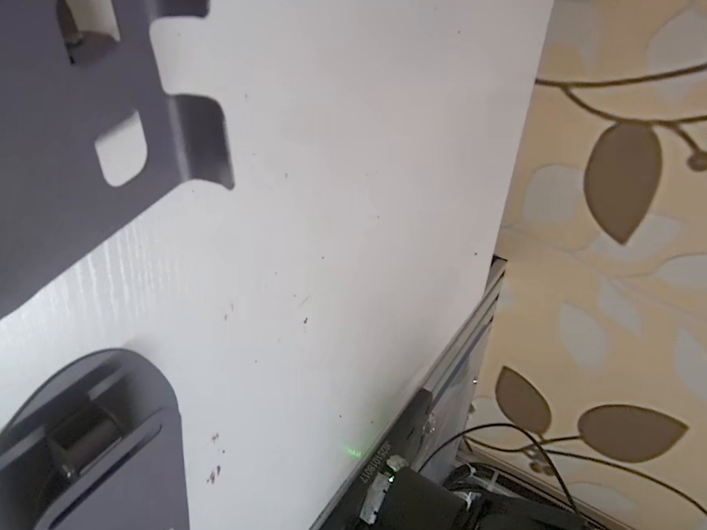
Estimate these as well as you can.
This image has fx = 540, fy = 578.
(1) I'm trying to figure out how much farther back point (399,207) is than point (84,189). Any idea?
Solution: 224 millimetres
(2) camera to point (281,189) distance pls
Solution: 211 millimetres
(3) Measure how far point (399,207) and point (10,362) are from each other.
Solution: 239 millimetres
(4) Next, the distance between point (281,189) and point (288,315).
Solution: 62 millimetres
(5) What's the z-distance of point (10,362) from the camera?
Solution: 121 millimetres
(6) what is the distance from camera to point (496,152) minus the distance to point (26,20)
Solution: 391 millimetres
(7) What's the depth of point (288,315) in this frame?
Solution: 249 millimetres
